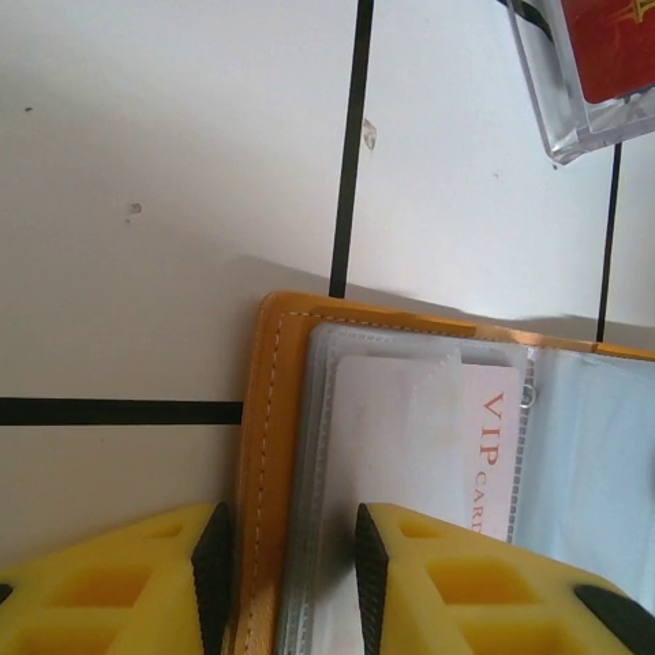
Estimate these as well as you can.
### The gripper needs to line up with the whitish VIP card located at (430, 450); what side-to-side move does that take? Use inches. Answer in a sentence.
I need to move sideways to line up with the whitish VIP card located at (430, 450), and the move is 1.1 inches to the right.

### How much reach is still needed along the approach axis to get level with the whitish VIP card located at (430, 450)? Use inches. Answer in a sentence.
The approach-axis offset between the TCP and the whitish VIP card located at (430, 450) is 0.7 inches.

